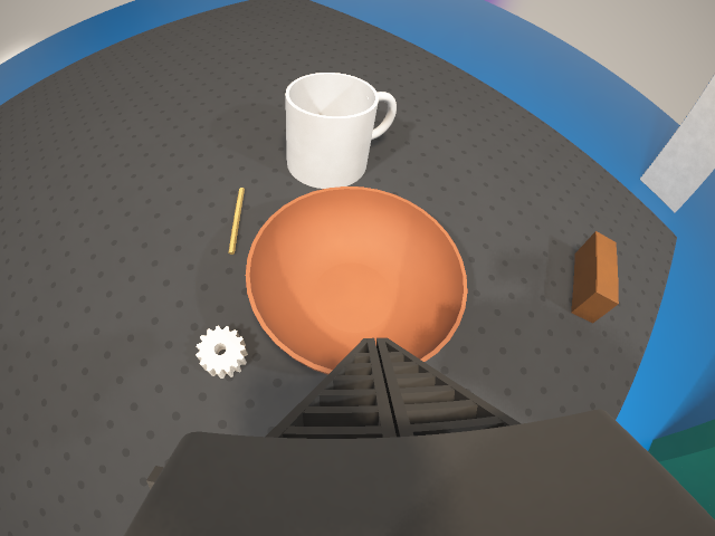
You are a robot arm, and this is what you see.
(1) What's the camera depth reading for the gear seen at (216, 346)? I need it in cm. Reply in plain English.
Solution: As far as I can tell, the gear seen at (216, 346) is 25.0 centimetres from the camera.
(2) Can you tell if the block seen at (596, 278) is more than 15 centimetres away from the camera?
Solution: yes
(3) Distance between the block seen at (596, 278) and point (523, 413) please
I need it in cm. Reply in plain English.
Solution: The Euclidean distance from the block seen at (596, 278) to point (523, 413) measures 14.1 centimetres.
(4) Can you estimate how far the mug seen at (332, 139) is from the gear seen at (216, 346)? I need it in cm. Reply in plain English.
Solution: From the gear seen at (216, 346) to the mug seen at (332, 139) it is 19.8 centimetres.
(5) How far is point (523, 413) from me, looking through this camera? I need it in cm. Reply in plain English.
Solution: The camera sees point (523, 413) at a depth of 25.8 centimetres.
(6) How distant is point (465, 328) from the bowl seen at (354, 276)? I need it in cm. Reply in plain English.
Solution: As the crow flies, the bowl seen at (354, 276) to point (465, 328) is 10.3 centimetres.
